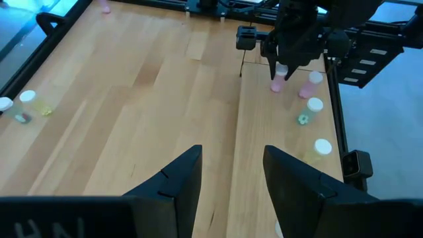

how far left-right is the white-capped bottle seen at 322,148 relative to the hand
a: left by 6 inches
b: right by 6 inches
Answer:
b
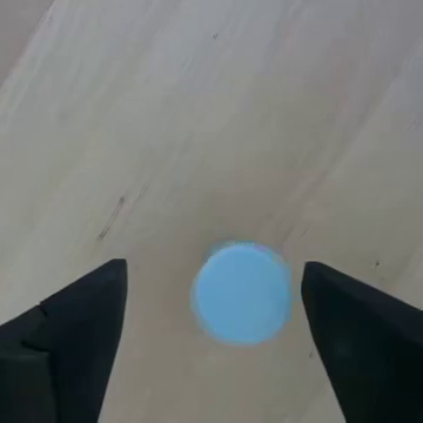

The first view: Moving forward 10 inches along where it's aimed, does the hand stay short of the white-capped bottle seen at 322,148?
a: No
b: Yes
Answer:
a
